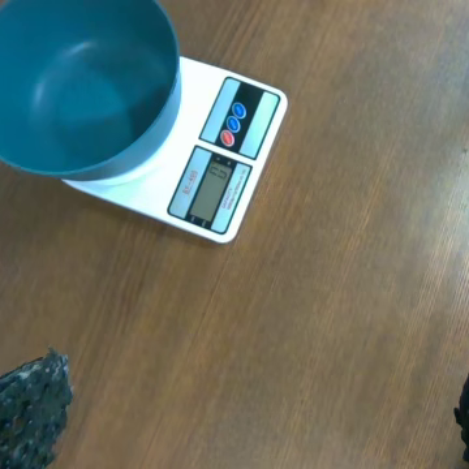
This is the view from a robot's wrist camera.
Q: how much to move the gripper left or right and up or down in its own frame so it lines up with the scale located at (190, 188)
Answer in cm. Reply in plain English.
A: In the end effector's frame, pointing the fingers straight at the scale located at (190, 188) calls for a shift of 7.1cm left and 5.5cm down.
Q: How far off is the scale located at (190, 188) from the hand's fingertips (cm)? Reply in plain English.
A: Right now, the scale is 29.7cm from the gripper tips.
